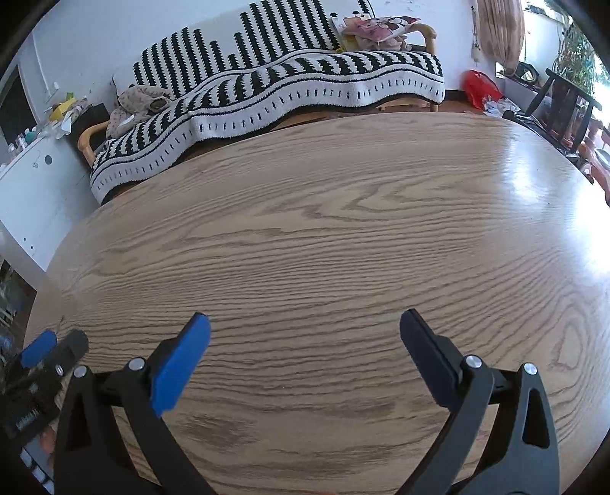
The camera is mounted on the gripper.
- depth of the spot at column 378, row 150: 25 cm
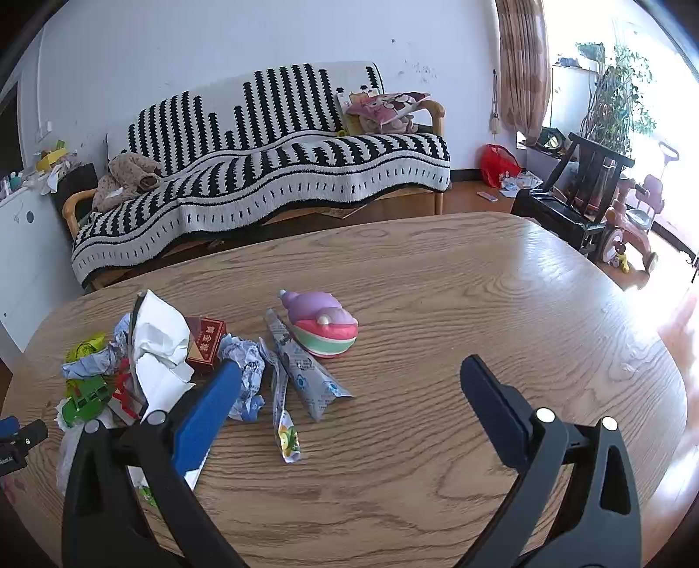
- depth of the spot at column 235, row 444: 17 cm
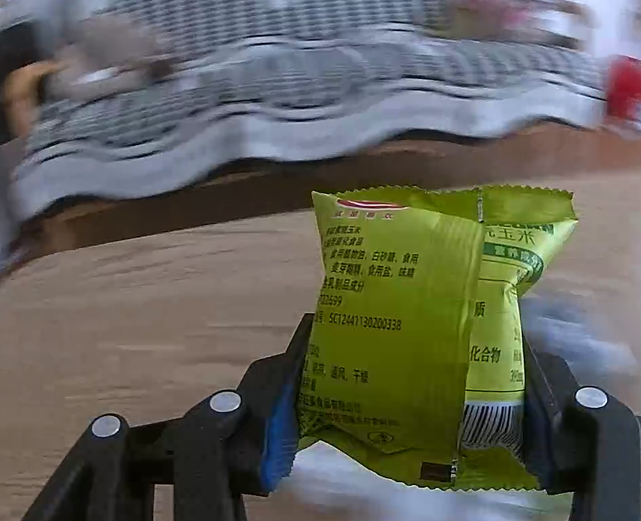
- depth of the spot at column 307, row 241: 46 cm
